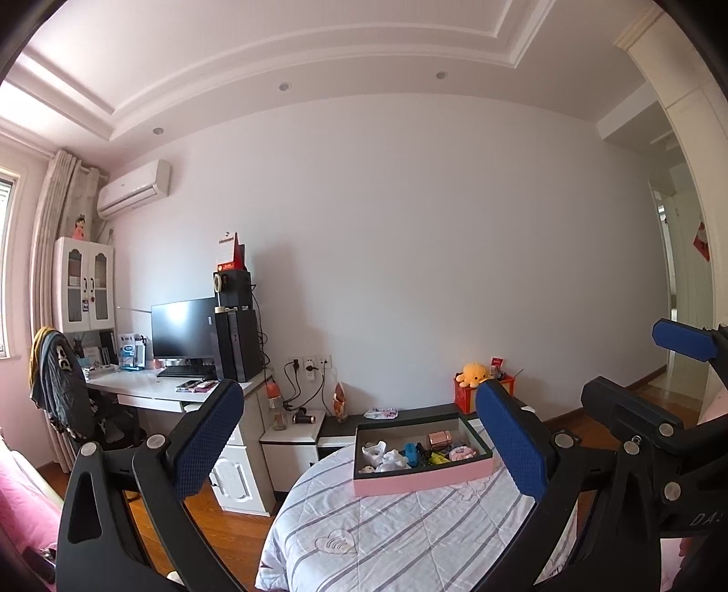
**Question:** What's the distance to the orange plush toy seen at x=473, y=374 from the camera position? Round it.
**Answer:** 1.4 metres.

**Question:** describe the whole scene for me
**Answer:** A room with pale walls and a wooden floor, with a white desk on the left holding a monitor and a black PC tower. In front is a striped quilt with an open pink-sided box of small items on it, and an orange plush toy sits in a red box behind. Black gripper arms with blue pads frame the lower part of the view, and an air conditioner hangs on the wall at upper left.

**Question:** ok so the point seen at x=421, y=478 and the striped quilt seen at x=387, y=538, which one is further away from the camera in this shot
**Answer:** The point seen at x=421, y=478.

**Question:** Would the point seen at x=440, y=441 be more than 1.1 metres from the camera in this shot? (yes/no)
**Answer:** No.

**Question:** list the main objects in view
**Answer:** monitor, desk, air conditioner, wall cabinet, open box, plush toy, striped quilt, chair

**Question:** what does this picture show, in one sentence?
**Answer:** A wide-angle view of a bedroom with a computer desk and an open box of small items on a striped quilt, seen between black gripper arms with blue pads.

